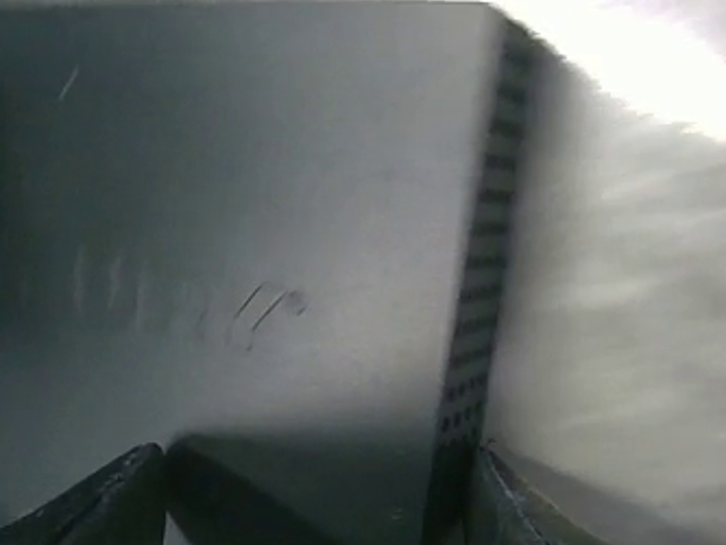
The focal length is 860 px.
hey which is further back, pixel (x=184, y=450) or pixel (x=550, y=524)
Pixel (x=184, y=450).

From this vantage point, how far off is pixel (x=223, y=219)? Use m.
0.138 metres.

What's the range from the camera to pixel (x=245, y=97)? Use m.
0.136 metres.

